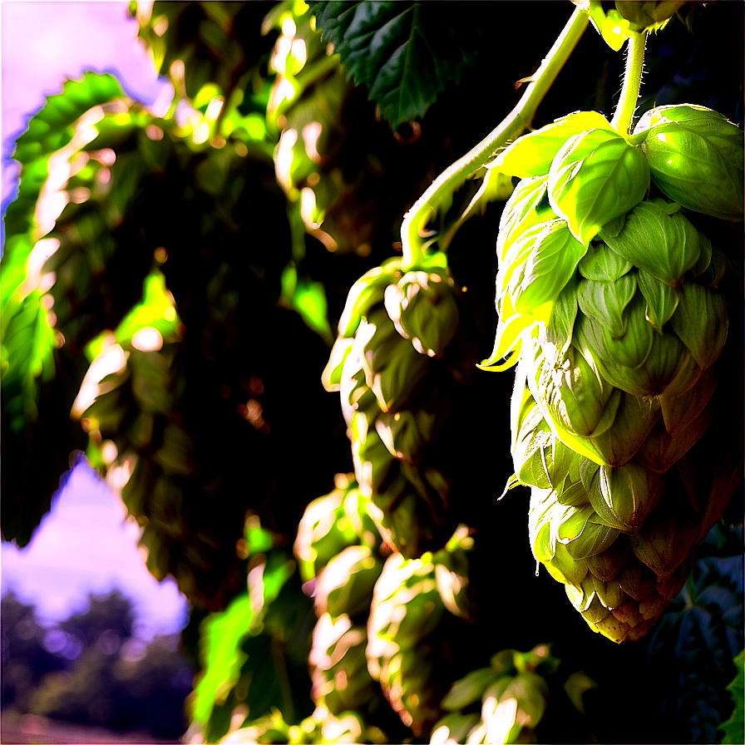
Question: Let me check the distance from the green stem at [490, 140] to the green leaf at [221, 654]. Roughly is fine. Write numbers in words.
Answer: One hundred seventy-six millimetres

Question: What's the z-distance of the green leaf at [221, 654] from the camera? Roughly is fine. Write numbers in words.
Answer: Three hundred seven millimetres

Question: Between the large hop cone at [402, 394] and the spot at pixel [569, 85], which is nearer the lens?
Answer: The large hop cone at [402, 394]

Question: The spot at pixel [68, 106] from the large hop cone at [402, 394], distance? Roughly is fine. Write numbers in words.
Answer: One hundred fifty-seven millimetres

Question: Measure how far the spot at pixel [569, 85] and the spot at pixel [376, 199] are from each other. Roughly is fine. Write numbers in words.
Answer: Thirty-three millimetres

